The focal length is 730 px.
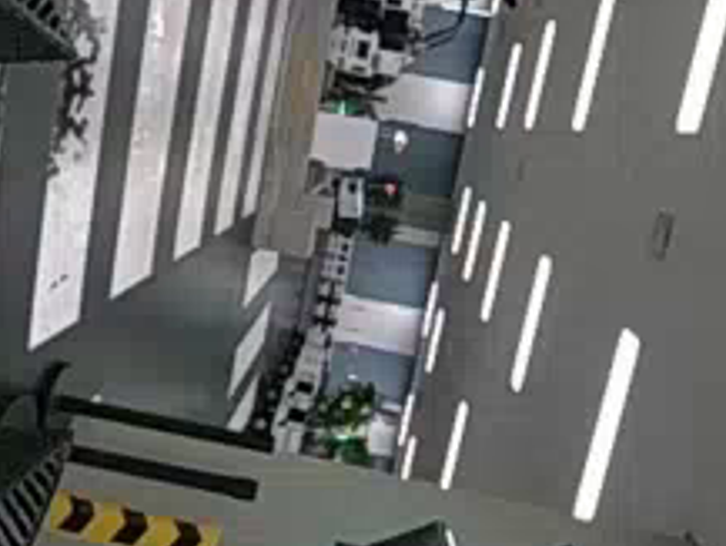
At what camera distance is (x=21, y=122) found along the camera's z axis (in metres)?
2.129

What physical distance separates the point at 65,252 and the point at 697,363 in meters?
2.812

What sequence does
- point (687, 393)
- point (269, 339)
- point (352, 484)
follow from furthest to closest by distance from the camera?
point (269, 339) → point (687, 393) → point (352, 484)

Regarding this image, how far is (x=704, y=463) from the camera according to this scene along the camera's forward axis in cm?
320.3

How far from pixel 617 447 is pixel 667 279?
99.7 cm

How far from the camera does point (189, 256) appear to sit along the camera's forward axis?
451.4 centimetres

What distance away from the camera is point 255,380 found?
9.116 metres

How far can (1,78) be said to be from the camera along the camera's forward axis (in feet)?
6.439

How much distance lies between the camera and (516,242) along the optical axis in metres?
8.064

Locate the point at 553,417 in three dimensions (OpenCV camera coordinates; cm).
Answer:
(140.1, 106.0, 546.9)

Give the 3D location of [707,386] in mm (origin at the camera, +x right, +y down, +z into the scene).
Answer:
(1526, 503, 3301)

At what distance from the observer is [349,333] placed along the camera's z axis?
47.782 feet

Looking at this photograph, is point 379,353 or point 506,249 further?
point 379,353

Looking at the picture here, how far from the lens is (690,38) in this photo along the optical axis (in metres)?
4.267

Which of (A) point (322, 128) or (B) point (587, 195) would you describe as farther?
(A) point (322, 128)

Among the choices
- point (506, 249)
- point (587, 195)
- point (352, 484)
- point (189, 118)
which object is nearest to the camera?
point (352, 484)

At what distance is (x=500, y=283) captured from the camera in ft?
27.335

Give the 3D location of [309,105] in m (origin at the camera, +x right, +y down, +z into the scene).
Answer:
(-0.571, -1.770, 7.580)

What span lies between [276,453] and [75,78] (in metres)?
1.760

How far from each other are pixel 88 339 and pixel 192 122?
4.705ft

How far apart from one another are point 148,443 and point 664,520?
93.98 inches

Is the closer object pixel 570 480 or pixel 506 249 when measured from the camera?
pixel 570 480

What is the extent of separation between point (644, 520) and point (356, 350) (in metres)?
11.036
